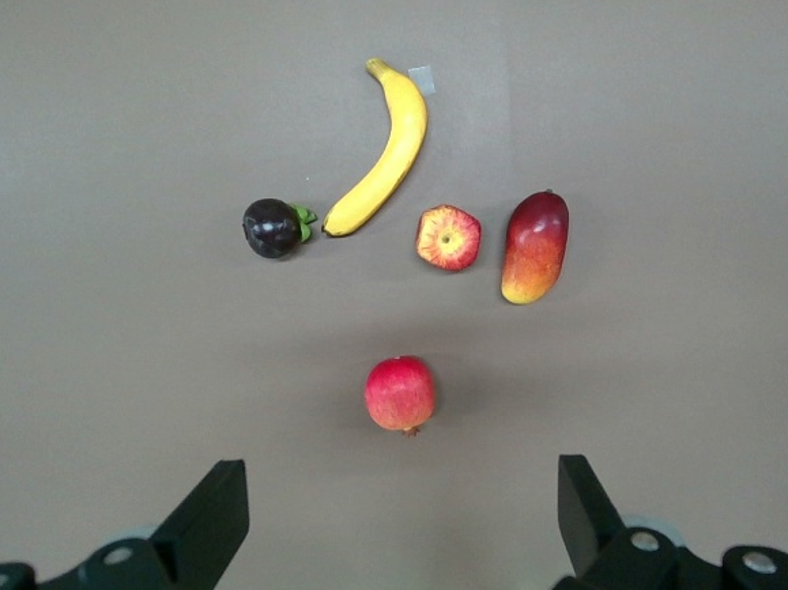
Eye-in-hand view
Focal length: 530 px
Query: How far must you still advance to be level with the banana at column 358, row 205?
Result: 398 mm
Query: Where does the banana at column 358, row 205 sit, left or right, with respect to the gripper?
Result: left
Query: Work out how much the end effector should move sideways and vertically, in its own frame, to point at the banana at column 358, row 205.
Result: 75 mm left; 94 mm up
